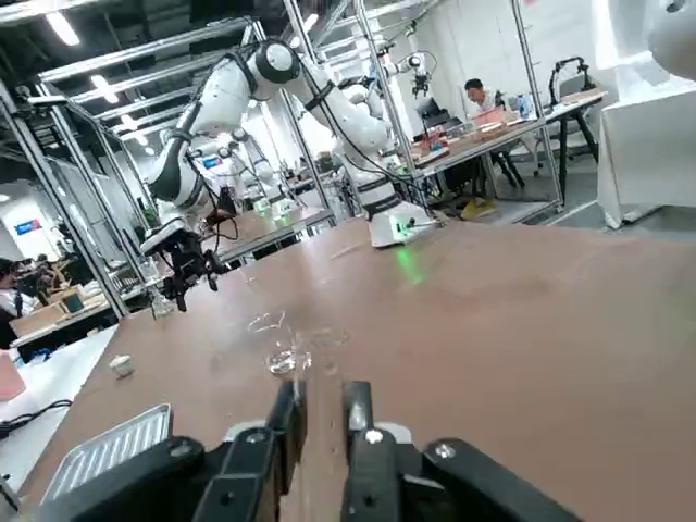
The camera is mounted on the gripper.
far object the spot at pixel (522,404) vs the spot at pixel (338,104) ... the spot at pixel (338,104)
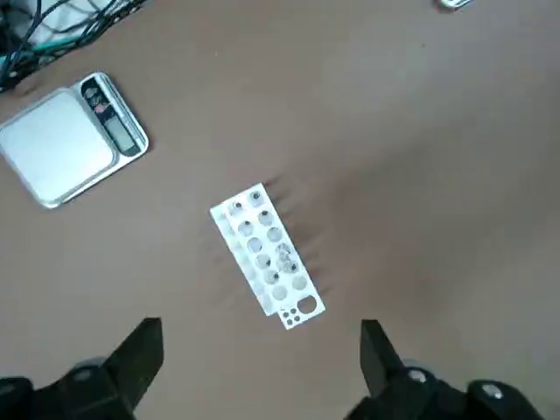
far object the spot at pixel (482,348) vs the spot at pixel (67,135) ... the spot at pixel (482,348)
